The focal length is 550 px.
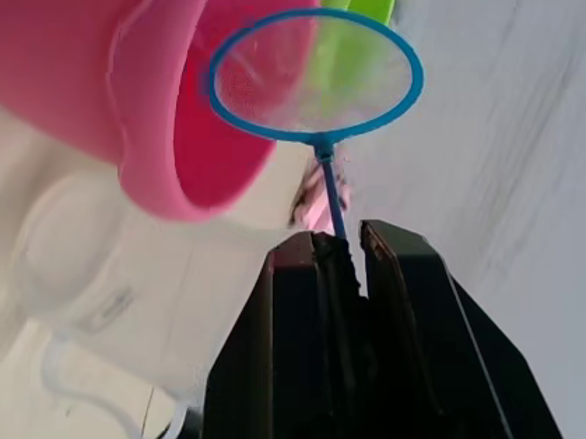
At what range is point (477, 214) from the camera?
743mm

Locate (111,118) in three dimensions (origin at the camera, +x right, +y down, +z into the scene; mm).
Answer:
(-51, -29, 155)

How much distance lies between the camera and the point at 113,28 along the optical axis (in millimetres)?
142

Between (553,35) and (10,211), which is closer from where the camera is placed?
(10,211)

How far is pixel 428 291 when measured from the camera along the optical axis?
0.067m

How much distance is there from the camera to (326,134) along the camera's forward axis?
16.0 centimetres

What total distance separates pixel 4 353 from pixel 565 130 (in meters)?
0.675

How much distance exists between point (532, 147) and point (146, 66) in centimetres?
67.0

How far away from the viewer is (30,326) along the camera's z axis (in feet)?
0.890

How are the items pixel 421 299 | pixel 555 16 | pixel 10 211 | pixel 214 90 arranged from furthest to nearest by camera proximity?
1. pixel 555 16
2. pixel 10 211
3. pixel 214 90
4. pixel 421 299

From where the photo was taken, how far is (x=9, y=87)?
0.567ft

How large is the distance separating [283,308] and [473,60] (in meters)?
0.724

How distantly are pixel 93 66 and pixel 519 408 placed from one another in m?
0.136

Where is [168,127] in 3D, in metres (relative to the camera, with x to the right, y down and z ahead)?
(-0.034, -0.025, 0.151)

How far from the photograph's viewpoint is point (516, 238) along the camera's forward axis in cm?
73.2

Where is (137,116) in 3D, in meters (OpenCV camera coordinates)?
(-0.042, -0.028, 0.149)

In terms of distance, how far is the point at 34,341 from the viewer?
278 millimetres

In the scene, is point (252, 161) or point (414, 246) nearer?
point (414, 246)

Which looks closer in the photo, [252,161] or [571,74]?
[252,161]

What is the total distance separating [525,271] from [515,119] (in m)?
0.202

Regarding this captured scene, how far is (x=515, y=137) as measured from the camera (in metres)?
0.715

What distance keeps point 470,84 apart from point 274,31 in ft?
2.021

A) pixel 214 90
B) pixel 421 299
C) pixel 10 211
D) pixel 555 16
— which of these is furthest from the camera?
pixel 555 16
